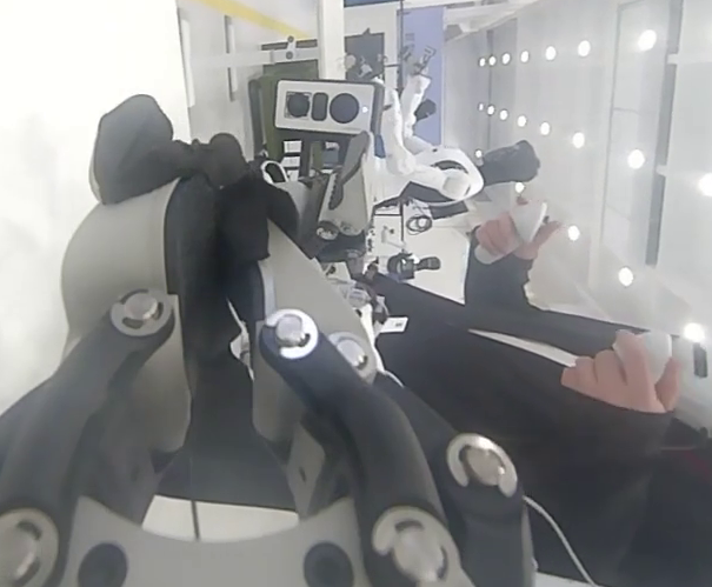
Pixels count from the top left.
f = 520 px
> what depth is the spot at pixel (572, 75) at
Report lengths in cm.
roughly 824 cm
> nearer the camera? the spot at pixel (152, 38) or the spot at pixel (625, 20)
the spot at pixel (152, 38)
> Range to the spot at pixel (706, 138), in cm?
roughly 819 cm
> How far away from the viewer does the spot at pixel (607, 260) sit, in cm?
roughly 912 cm
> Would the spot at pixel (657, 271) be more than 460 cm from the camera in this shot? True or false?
true
